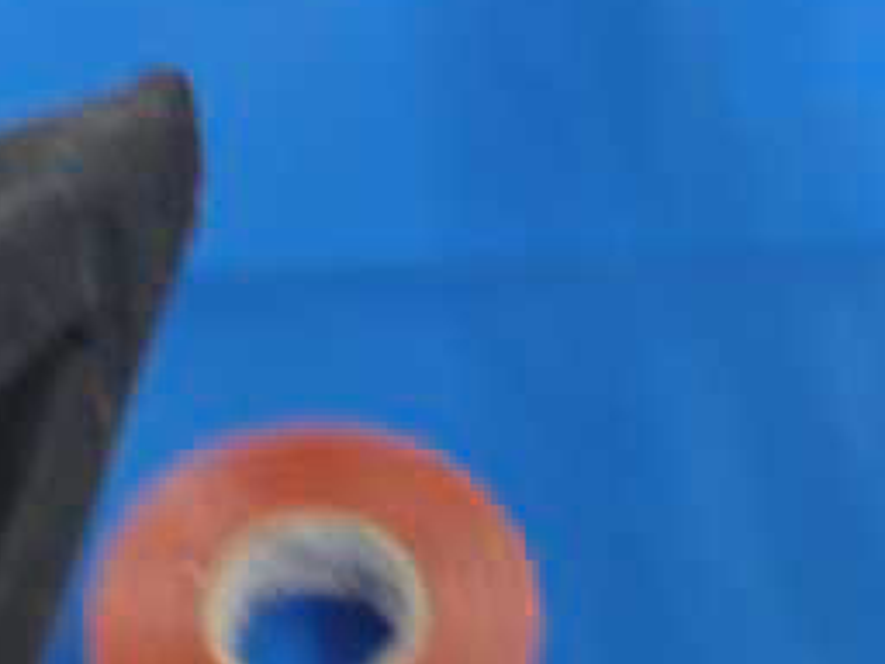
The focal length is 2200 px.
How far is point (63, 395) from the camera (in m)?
0.142
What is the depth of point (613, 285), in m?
0.458
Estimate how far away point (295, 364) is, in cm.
44.0
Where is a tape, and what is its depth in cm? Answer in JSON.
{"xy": [368, 520], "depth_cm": 38.4}
